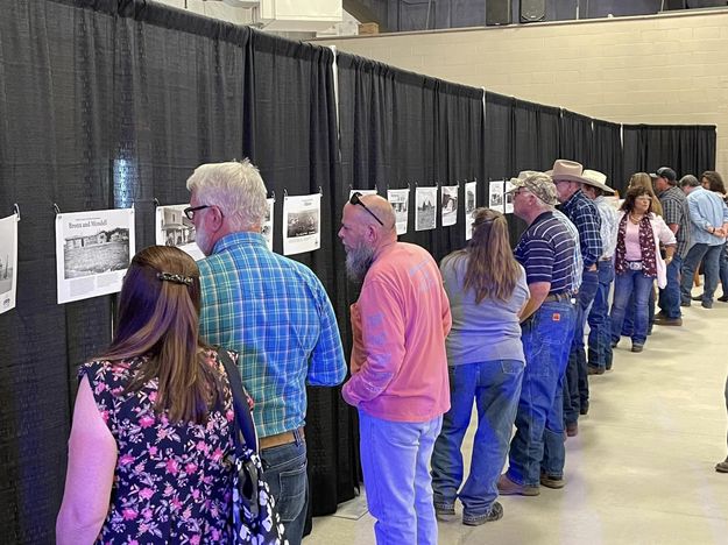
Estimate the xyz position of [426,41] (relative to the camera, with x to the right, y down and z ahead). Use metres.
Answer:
(0.93, -3.41, 12.39)

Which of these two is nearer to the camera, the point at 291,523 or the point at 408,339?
the point at 291,523

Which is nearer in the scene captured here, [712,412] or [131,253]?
[131,253]

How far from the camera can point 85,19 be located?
243cm

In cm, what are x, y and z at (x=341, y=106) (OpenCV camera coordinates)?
(-10, -78, 395)

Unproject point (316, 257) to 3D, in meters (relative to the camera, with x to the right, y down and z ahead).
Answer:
(-0.22, -0.07, 3.78)

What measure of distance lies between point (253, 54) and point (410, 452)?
5.36 ft

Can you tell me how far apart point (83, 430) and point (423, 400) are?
1461 mm

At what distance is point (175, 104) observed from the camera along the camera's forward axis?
2846mm

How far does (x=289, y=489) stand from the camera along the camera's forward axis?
7.23 feet

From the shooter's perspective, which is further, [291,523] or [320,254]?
[320,254]

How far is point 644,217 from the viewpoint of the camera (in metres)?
6.73

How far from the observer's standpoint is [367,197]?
2.81 meters

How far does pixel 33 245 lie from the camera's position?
88.8 inches

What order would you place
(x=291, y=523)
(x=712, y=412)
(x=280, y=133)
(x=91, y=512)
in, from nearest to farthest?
(x=91, y=512) → (x=291, y=523) → (x=280, y=133) → (x=712, y=412)

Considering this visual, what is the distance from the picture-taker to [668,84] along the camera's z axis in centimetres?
1166

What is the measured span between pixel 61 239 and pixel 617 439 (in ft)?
12.5

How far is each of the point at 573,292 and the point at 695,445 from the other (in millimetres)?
1583

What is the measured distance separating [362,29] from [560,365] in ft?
32.0

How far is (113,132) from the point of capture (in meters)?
2.55

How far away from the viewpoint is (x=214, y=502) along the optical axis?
1751 mm

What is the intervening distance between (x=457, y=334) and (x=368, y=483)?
0.87m

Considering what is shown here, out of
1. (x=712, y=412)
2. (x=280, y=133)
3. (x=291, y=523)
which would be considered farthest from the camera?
(x=712, y=412)
